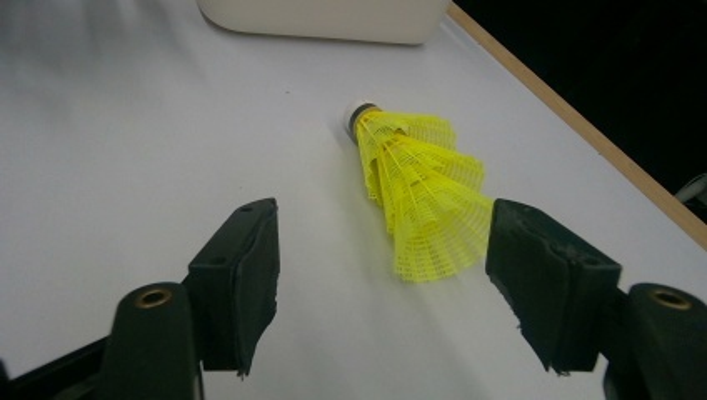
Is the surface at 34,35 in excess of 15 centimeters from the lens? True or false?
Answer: true
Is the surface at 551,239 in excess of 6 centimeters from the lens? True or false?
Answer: true
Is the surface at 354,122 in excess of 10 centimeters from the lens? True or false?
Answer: true
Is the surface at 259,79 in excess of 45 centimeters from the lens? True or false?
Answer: false
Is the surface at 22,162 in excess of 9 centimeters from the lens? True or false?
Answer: true
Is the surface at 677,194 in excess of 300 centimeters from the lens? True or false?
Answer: false
